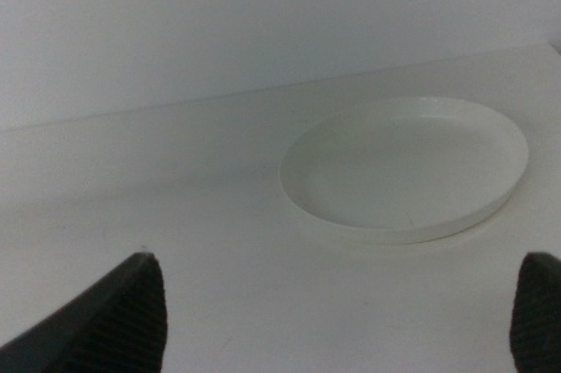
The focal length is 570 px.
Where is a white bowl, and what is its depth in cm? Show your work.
Pixel: (403, 164)
Endpoints: (279, 170), (525, 170)
Apparent size = 525 - 279 = 246 px
Actual size ≈ 18.1 cm
Distance = focal length × actual size / apparent size = 570 × 18.1 / 246 = 41.9 cm
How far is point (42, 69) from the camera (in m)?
0.630
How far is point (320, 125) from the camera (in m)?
0.506
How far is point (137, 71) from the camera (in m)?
0.631
